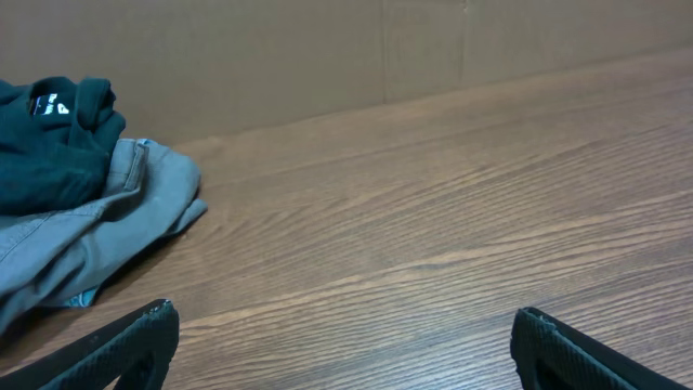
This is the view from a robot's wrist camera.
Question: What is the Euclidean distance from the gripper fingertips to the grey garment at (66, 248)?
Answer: 0.297 meters

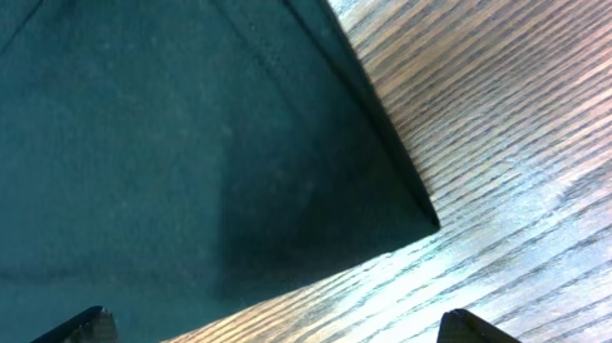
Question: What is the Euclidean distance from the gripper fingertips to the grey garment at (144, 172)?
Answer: 0.091 meters

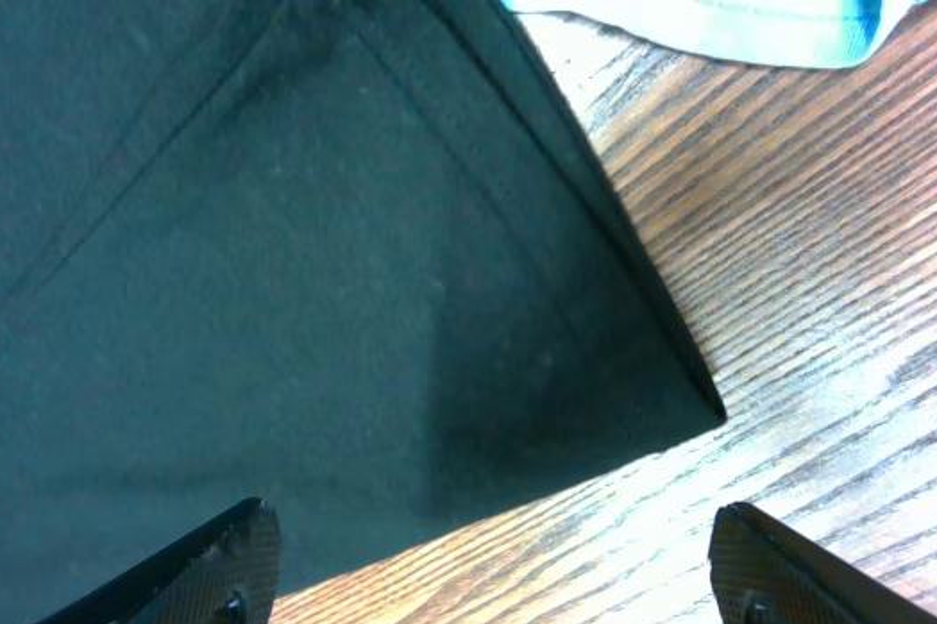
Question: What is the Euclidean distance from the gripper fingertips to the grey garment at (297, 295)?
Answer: 0.097 meters

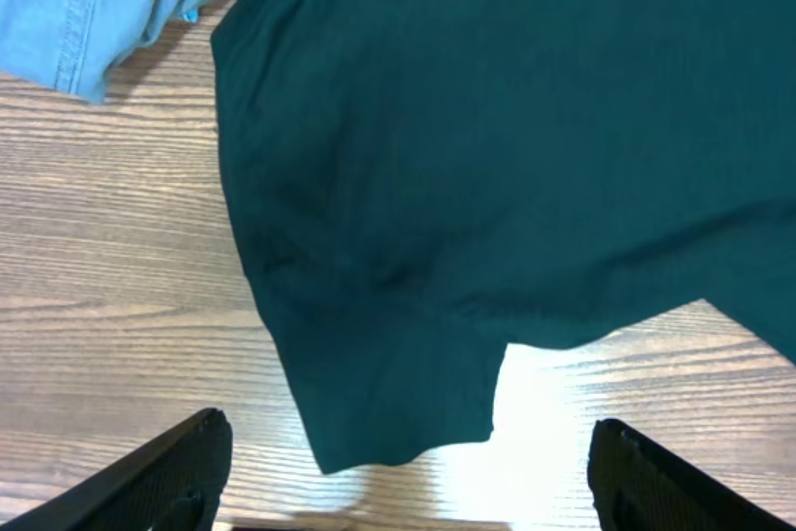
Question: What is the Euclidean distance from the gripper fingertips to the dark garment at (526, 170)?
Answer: 0.274 meters

